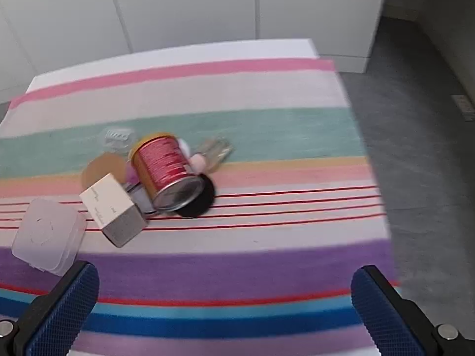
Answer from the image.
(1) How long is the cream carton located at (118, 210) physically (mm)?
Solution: 71 mm
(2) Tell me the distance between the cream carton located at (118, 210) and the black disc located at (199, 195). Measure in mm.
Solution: 92 mm
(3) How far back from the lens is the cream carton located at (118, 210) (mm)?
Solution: 280 mm
